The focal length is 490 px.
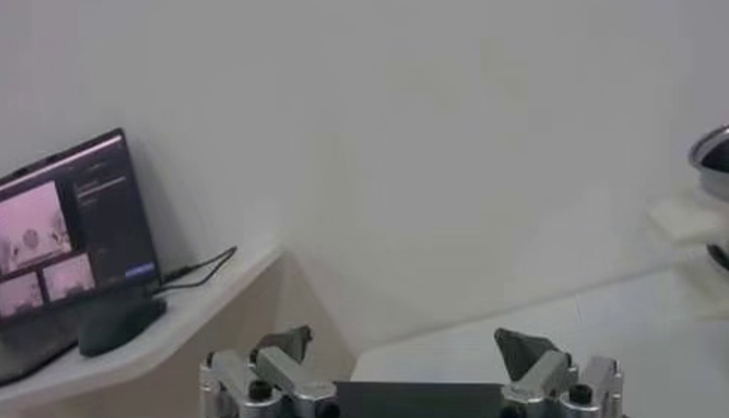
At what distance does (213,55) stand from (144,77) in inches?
4.83

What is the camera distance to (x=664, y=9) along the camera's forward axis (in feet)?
1.910

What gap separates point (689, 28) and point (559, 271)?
0.351 m

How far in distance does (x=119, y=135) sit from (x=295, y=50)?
0.312 m

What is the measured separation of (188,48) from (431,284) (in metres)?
0.504

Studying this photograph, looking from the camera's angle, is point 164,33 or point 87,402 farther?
point 87,402

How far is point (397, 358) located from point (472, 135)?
0.337 m

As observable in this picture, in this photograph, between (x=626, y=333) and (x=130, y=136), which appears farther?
(x=130, y=136)

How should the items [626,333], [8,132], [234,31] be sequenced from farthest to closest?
[8,132] > [234,31] > [626,333]

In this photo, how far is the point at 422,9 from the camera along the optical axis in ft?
2.125

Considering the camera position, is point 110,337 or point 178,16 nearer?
point 110,337

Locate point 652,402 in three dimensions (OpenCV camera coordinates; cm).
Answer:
(27.5, 18.5, 44.4)

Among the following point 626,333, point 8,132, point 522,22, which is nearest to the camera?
point 626,333

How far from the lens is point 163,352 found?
18.80 inches

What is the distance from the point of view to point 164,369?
0.865 meters

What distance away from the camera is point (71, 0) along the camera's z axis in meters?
0.759

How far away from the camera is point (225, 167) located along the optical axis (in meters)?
0.764

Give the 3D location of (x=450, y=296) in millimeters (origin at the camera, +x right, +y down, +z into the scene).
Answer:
(130, 132, 729)

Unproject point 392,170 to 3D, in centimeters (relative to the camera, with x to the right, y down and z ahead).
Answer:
(4.2, -5.5, 70.6)

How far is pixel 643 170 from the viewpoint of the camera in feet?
2.066

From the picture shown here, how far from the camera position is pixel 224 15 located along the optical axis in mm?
711

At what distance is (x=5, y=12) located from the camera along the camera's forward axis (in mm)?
789

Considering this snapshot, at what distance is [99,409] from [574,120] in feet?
3.139
